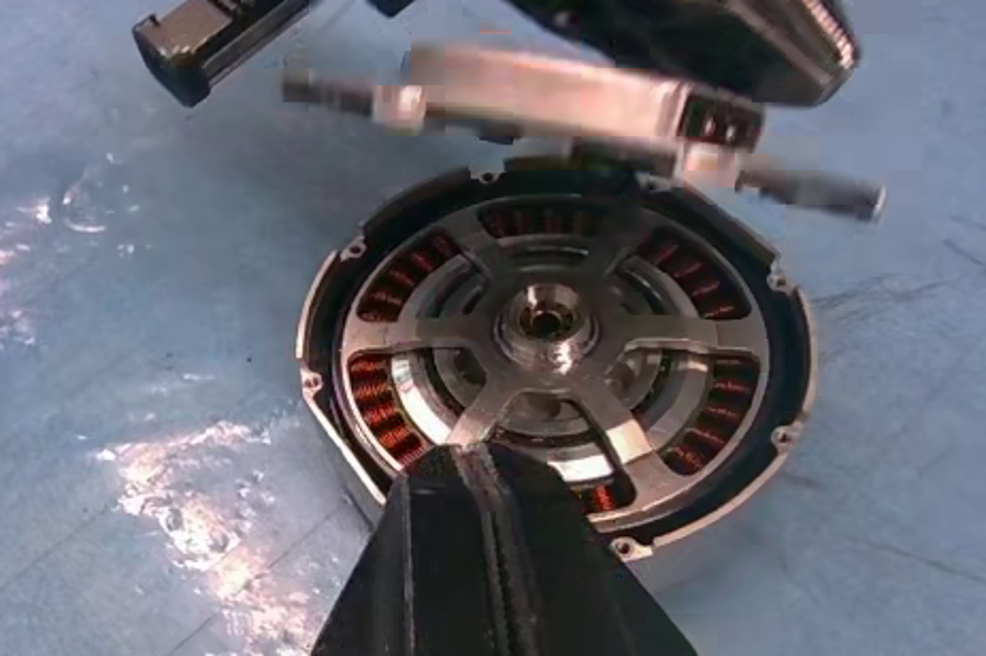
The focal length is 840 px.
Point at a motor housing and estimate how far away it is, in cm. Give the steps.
Location: (337, 399)
Endpoints: (305, 301), (812, 392)
Size in pixels = √((812 − 305)² + (392 − 301)²) = 515 px
True size ≈ 9.6 cm
Depth = focal length × true size ÷ size in pixels = 840 × 9.6 ÷ 515 = 15.7 cm
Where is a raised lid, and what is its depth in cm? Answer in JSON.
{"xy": [548, 96], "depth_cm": 12.0}
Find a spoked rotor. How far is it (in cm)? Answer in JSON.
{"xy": [559, 339], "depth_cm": 16.3}
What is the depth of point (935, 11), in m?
0.25
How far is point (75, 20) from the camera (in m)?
0.29
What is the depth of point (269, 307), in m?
0.21
